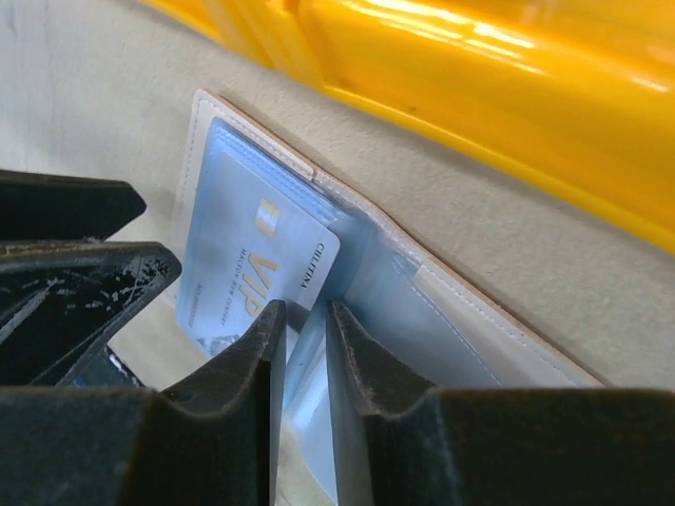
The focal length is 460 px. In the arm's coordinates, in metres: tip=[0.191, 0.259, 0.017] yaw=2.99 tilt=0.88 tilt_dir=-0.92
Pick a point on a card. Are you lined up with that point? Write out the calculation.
Card: at (250, 264)
Going straight down, the gripper lands at: (305, 307)
Offset right in the image ~ -0.026 m
Offset up in the image ~ 0.008 m
Image right, in the arm's axes = (cos(yaw), sin(yaw)) = (cos(2.99), sin(2.99)) = (-0.989, 0.151)
Image up, in the arm's axes = (-sin(yaw), cos(yaw)) = (-0.151, -0.989)
Move = offset right * image right + offset up * image up = -0.026 * (-0.989, 0.151) + 0.008 * (-0.151, -0.989) = (0.025, -0.012) m
Goal = tip + move = (0.191, 0.259) + (0.025, -0.012) = (0.216, 0.247) m
Distance to move = sqrt(0.025**2 + (-0.012)**2) = 0.028 m
Lined up (within 0.02 m)? 0.028 >= 0.02, so no
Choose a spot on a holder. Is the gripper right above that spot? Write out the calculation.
Holder: at (487, 327)
Going straight down, the gripper lands at: (305, 307)
Offset right in the image ~ 0.056 m
Offset up in the image ~ 0.007 m (measured parallel to the ground, though from here the point appears below the landing spot)
Image right, in the arm's axes = (cos(yaw), sin(yaw)) = (cos(2.99), sin(2.99)) = (-0.989, 0.151)
Image up, in the arm's axes = (-sin(yaw), cos(yaw)) = (-0.151, -0.989)
Move = offset right * image right + offset up * image up = 0.056 * (-0.989, 0.151) + 0.007 * (-0.151, -0.989) = (-0.056, 0.002) m
Goal = tip + move = (0.191, 0.259) + (-0.056, 0.002) = (0.135, 0.261) m
Distance to move = sqrt((-0.056)**2 + 0.002**2) = 0.056 m
Lined up (within 0.02 m)? 0.056 >= 0.02, so no
